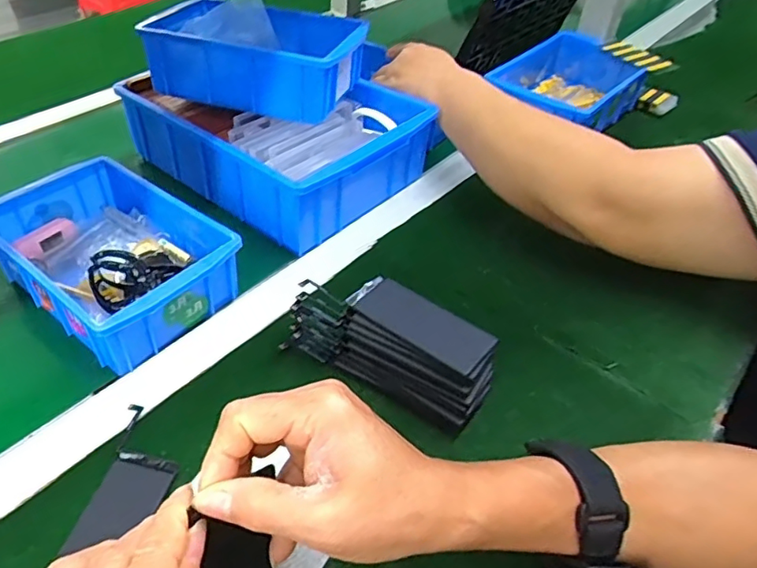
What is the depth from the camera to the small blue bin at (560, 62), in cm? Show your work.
Edges: (484, 76), (646, 72)
Real size parallel to the image plane ≈ 21.3 cm
Size in pixels = √((646 - 484)² + (76 - 72)²) = 162 px
Focal length ≈ 560 px
Distance = focal length × real size / size in pixels = 560 × 21.3 / 162 = 73.6 cm
